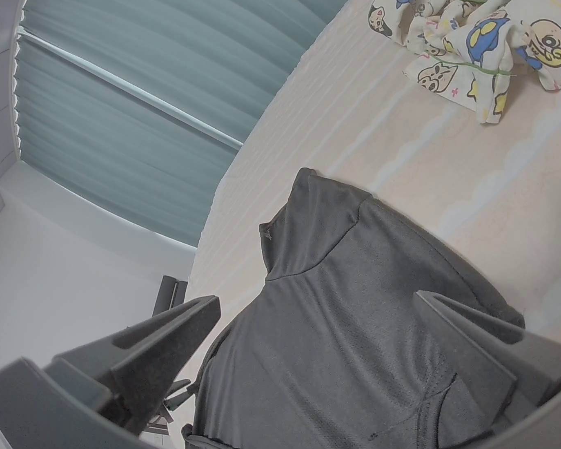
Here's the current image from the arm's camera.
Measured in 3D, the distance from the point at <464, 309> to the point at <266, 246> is 0.26m.
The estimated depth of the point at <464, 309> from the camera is 0.06m.
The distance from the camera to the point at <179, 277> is 2.37m.
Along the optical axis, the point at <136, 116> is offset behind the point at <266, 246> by 1.08m.
